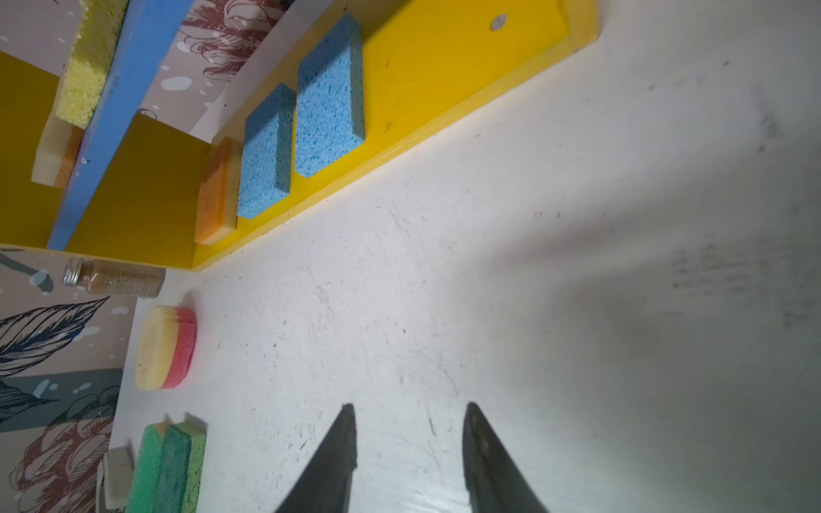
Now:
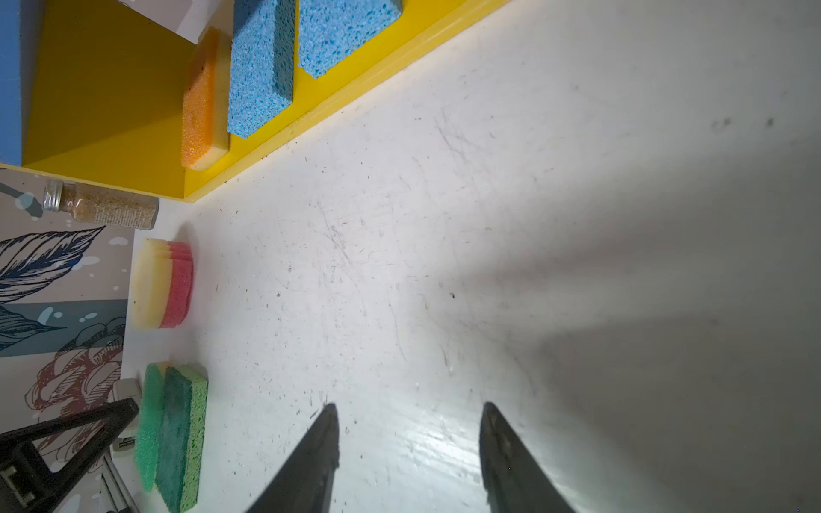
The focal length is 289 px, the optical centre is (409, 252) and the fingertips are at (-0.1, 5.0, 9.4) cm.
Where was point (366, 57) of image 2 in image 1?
[342, 166]
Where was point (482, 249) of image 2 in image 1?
[421, 296]
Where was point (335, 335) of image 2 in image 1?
[321, 373]
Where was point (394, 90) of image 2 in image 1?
[361, 187]
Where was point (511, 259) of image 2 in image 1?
[439, 302]
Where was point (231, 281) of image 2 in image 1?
[232, 337]
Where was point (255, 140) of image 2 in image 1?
[259, 221]
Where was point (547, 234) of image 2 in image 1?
[460, 284]
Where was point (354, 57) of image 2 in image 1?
[333, 165]
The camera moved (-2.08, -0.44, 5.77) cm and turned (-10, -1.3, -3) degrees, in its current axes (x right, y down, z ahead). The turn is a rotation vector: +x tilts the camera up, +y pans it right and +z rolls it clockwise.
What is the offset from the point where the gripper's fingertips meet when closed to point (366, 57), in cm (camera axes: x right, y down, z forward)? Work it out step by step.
Same point in image 1: (342, 166)
Lens distortion: small, but non-square pixels can throw off triangulation
Depth ≈ 16.5 cm
Right of the camera ≈ -2.5 cm
Down from the camera ≈ -10.5 cm
Offset = (right, down, depth) - fingertips = (-2.5, -10.5, 16.5) - (-0.1, 5.0, 9.4) = (-2.4, -15.5, 7.1) cm
If I closed now, would that point be between the fingertips? no
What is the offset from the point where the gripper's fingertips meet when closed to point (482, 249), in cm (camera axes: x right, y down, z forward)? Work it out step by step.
Same point in image 1: (421, 296)
Lens distortion: small
Without the rotation = (421, 296) rotated by (10, 1.3, 3) degrees = (426, 246)
Shift in x = 426 - 482 = -56 px
Pixels from centre = 426 - 409 = 17 px
Depth = (focal length * move right - pixels from centre * move ahead) / shift = (289 * (-2.08) - 17 * 5.77) / (-56) = (-601.12 - 98.09) / (-56) = -699.21 / (-56) = 12.5 cm
Right of the camera = (x - centre x) * depth / focal length = (482 - 409) * 12.5 / 289 = 3.2 cm
Down from the camera = (y - centre y) * depth / focal length = (249 - 252) * 12.5 / 289 = -0.1 cm
Offset = (right, down, depth) - fingertips = (3.2, -0.1, 12.5) - (-0.1, 5.0, 9.4) = (3.3, -5.1, 3.1) cm
If I closed now, would that point be between the fingertips? no
